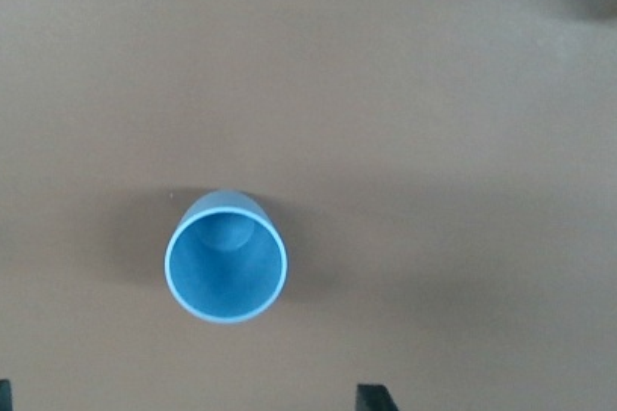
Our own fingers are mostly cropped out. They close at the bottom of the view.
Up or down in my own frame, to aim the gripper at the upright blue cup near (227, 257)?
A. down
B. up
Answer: A.
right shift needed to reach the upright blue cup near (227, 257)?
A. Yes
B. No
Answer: A.
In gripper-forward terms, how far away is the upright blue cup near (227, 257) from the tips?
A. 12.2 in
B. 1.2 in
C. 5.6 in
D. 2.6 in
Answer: A.
